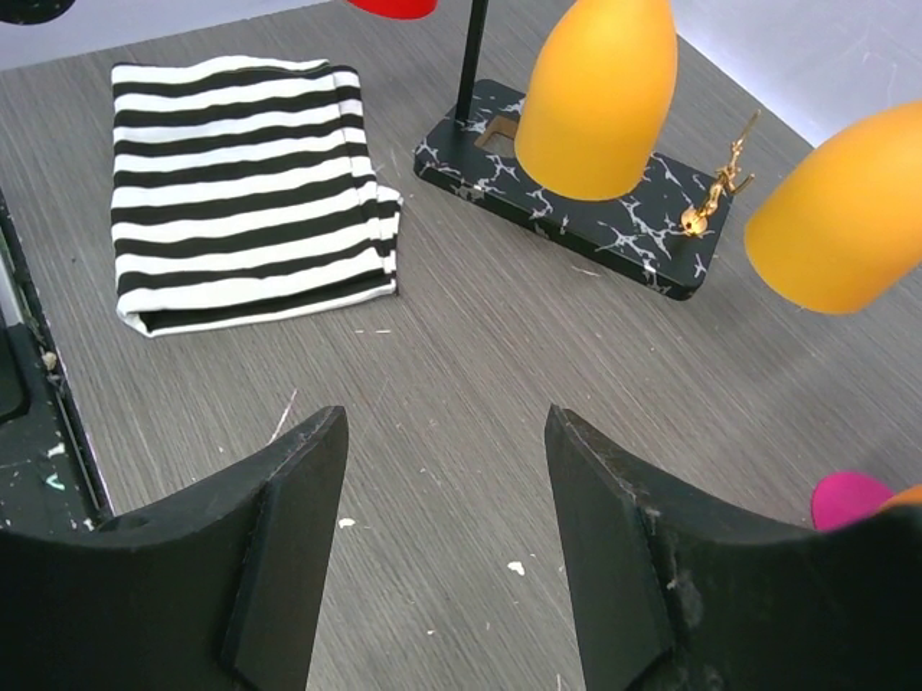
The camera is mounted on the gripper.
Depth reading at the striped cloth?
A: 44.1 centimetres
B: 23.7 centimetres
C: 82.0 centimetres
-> A
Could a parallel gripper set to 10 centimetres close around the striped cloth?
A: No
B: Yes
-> A
